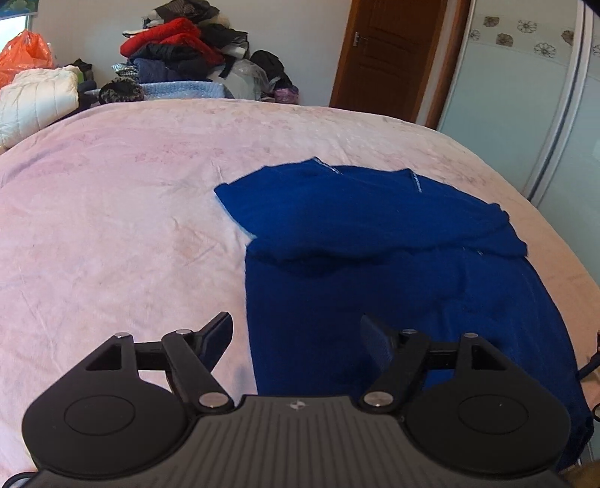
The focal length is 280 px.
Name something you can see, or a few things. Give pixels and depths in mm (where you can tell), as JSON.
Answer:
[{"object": "pink bed cover", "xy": [112, 206], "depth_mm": 268}, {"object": "orange bag", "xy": [23, 56]}, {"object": "blue knitted garment", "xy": [375, 232], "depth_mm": 285}, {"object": "wooden door", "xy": [394, 56], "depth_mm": 2007}, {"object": "white padded jacket", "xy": [33, 101]}]

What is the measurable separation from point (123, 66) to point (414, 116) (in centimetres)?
258.8

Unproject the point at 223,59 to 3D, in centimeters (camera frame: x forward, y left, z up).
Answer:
(159.7, 51.4, 133.0)

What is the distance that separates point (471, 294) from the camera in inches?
9.89

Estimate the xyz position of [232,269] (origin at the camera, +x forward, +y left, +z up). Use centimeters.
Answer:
(23.9, 5.6, -1.7)

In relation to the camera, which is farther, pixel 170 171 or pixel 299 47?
pixel 299 47

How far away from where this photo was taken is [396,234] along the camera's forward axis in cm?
29.5

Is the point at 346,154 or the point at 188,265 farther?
the point at 346,154

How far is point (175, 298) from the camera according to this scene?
0.202 meters

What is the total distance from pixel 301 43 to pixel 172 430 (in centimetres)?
256.7

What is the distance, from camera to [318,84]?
2174 millimetres

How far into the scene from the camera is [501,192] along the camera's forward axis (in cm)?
53.9

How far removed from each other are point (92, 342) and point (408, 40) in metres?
2.892

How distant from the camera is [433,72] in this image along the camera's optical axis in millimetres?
2064

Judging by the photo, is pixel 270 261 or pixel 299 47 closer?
pixel 270 261

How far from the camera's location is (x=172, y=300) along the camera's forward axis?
20.0 cm

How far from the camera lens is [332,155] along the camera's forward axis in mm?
478

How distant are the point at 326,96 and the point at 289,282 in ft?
8.142
